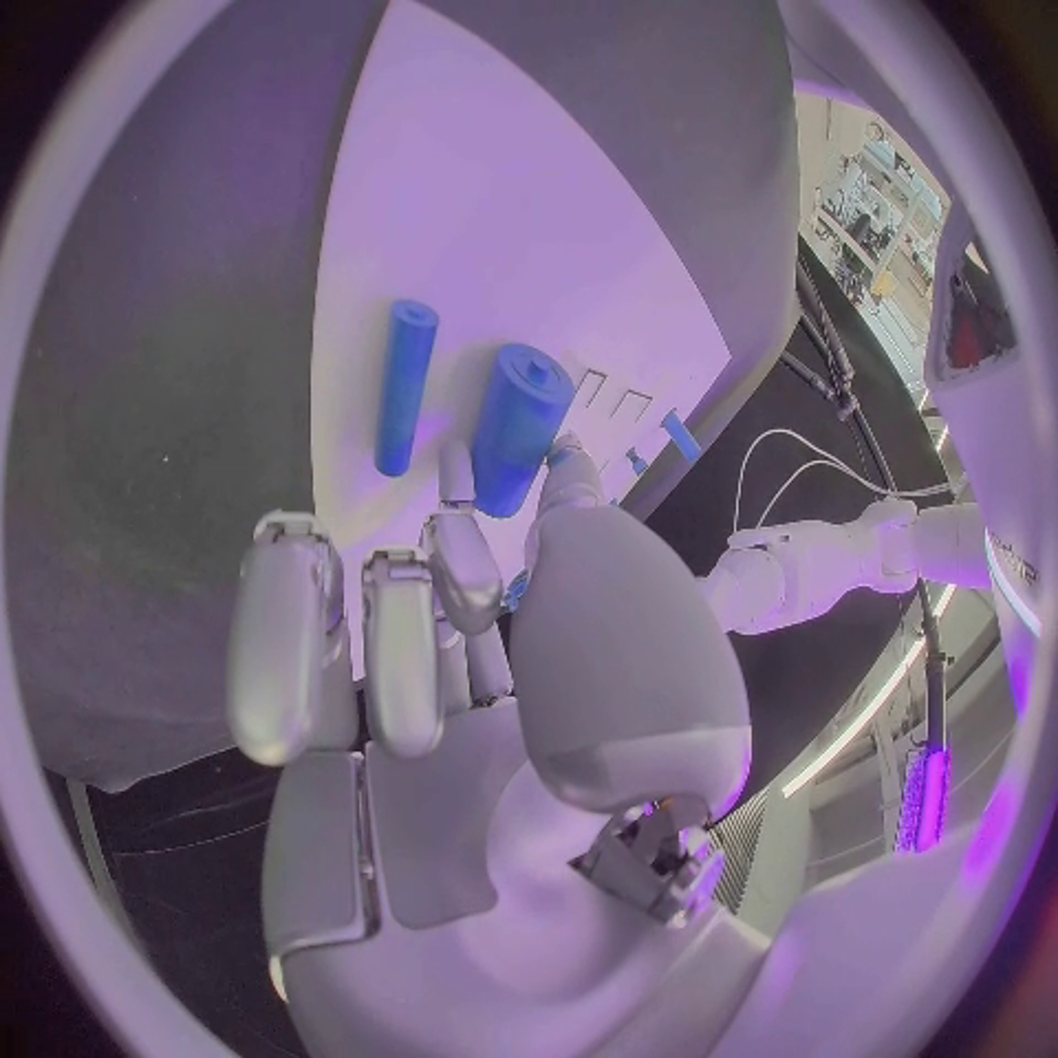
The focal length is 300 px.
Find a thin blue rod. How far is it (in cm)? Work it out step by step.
Pixel: (404, 386)
Edges: (388, 474), (417, 302)
Size in the image = sqrt((417 - 388)**2 + (474 - 302)**2) = 174 px
True size ~ 4.9 cm
Depth = focal length * true size / size in the image = 300 * 4.9 / 174 = 8.4 cm
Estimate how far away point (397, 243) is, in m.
0.062
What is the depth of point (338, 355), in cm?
7.4
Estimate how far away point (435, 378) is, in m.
0.101
